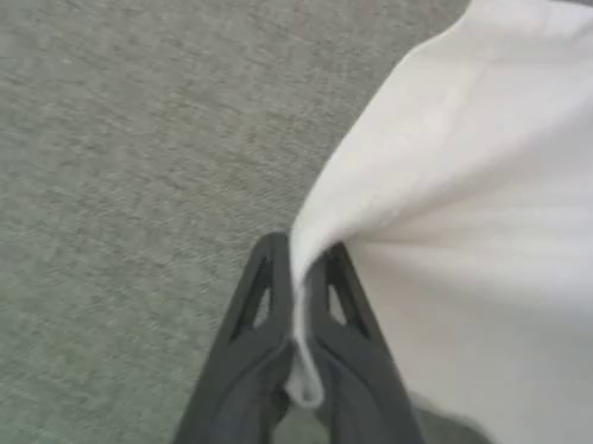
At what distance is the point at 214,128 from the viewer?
142 mm

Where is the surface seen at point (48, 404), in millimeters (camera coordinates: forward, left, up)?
(121, 50, -37)

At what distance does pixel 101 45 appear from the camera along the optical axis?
143mm

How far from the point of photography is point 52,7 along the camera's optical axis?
143mm

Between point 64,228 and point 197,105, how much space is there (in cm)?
4.2

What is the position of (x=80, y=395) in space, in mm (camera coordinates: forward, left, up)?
(122, 44, -36)

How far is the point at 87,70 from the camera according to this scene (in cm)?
14.0

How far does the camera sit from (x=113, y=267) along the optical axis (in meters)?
0.129

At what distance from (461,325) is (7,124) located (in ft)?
0.371

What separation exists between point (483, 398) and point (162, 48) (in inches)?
4.51

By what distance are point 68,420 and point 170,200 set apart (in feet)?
0.167

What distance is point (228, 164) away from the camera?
14.0cm

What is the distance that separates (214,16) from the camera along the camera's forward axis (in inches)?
5.97

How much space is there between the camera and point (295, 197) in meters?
0.142

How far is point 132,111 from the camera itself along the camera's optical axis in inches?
5.49

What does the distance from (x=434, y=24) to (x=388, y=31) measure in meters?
0.016

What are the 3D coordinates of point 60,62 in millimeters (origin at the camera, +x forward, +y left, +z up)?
(139, 56, 38)

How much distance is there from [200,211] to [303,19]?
0.062 m
